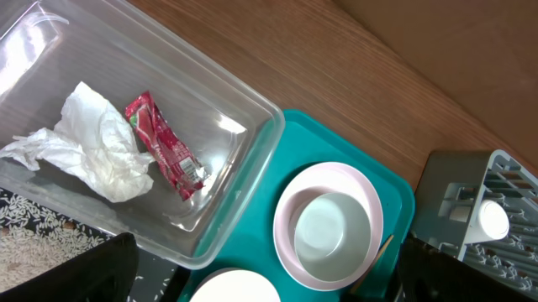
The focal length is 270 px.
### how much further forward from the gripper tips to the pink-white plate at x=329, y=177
Approximately 0.286 m.

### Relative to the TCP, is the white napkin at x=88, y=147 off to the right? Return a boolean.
False

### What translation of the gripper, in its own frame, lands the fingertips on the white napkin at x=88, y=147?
Left by 0.191 m, then down by 0.049 m, then forward by 0.187 m.

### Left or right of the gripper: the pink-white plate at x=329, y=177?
Right.

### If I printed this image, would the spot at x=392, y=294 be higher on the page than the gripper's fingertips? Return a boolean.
False.

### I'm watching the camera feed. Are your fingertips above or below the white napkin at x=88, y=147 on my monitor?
Below.

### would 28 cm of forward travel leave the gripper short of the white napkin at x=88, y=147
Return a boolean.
False

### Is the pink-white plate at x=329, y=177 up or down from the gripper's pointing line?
Down.

